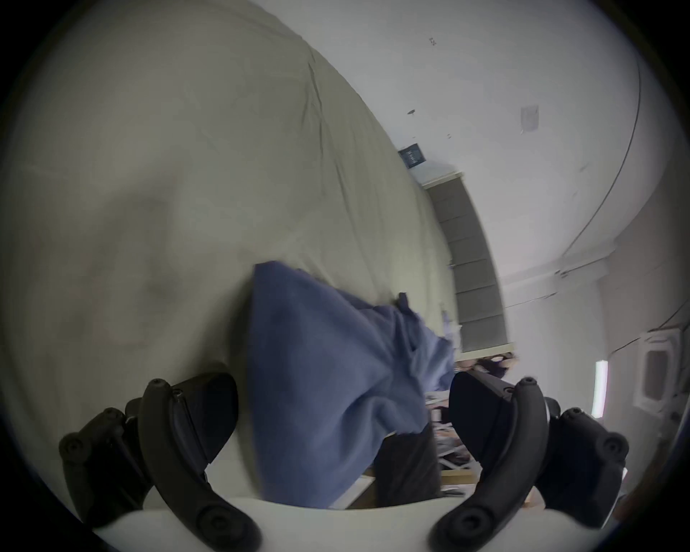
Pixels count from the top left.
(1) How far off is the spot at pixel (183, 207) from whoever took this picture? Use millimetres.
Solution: around 93 millimetres
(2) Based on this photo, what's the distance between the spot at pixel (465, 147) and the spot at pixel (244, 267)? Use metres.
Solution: around 1.558 metres
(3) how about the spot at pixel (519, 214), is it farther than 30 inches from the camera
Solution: yes
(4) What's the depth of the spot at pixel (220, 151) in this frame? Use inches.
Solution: around 4.6 inches
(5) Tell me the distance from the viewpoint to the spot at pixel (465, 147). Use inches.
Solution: around 41.5 inches
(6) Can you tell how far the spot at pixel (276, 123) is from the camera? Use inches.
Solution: around 7.1 inches
